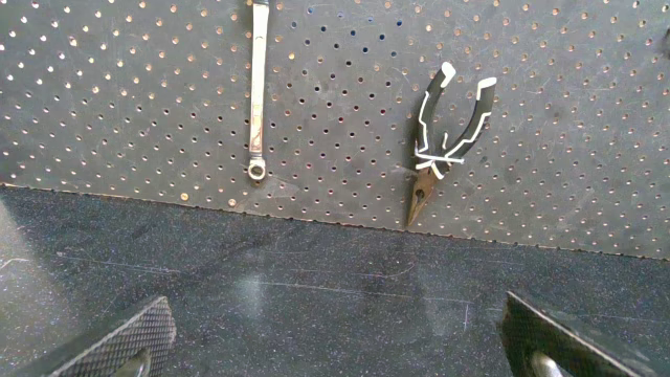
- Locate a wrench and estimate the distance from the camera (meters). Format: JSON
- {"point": [257, 89], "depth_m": 0.32}
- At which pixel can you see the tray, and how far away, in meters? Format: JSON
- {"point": null, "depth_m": null}
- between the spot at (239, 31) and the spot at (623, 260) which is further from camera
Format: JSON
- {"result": "spot at (623, 260)"}
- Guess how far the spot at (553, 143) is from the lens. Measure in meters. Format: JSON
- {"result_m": 0.34}
